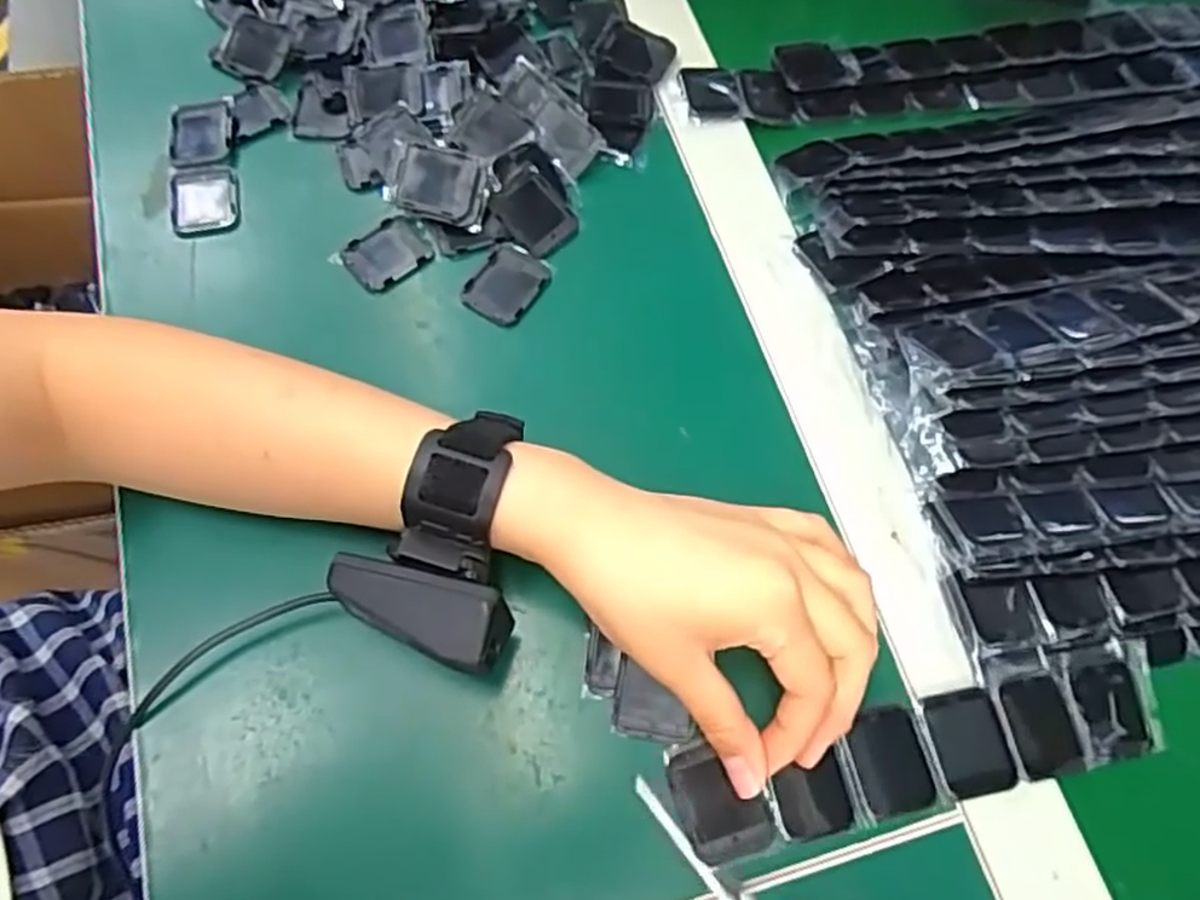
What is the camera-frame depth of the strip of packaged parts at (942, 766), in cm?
33.1
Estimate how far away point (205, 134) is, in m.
0.44
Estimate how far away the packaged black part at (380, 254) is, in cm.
42.0
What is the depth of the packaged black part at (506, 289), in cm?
41.4
